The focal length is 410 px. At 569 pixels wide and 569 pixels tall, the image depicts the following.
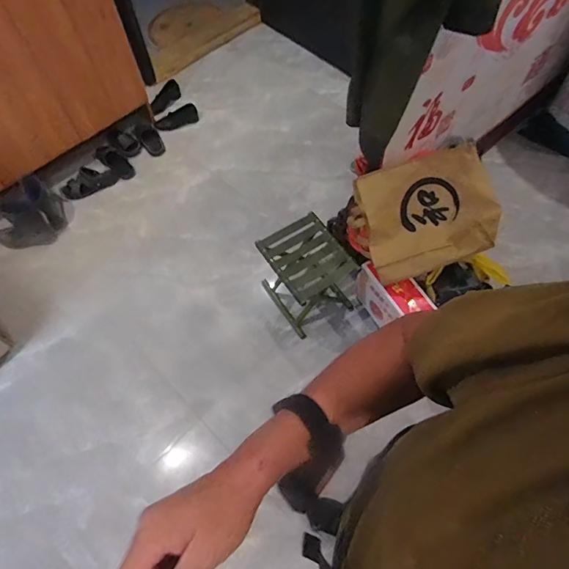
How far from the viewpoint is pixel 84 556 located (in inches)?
49.79

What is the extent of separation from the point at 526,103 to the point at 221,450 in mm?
2051

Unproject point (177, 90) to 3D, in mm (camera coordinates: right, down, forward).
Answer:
(-664, -1207, 2566)

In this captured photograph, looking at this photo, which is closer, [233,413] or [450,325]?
[450,325]

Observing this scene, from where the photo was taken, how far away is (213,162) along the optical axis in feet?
7.471

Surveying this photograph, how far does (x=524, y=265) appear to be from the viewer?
1.723 meters

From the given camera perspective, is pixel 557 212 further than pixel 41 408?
Yes

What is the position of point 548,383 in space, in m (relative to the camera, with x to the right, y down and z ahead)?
(0.143, 0.054, 0.224)

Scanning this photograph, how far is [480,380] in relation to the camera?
28.3 cm

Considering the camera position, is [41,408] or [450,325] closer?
[450,325]

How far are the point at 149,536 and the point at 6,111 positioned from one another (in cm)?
212.8

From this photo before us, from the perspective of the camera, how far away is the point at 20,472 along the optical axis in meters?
1.412

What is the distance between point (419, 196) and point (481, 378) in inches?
46.46

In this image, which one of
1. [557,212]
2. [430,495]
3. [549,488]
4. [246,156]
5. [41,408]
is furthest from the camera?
[246,156]

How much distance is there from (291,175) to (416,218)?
90.0 centimetres

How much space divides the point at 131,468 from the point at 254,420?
1.456 ft

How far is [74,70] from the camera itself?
1.911 metres

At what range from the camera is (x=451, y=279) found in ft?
4.510

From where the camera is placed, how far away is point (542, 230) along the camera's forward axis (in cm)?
180.9

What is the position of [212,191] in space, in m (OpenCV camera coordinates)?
(-0.354, -0.454, 2.017)

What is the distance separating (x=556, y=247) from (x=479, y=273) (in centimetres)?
58.7

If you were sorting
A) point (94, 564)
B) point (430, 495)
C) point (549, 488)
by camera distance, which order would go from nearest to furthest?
point (549, 488) < point (430, 495) < point (94, 564)

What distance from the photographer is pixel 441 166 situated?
1316 mm
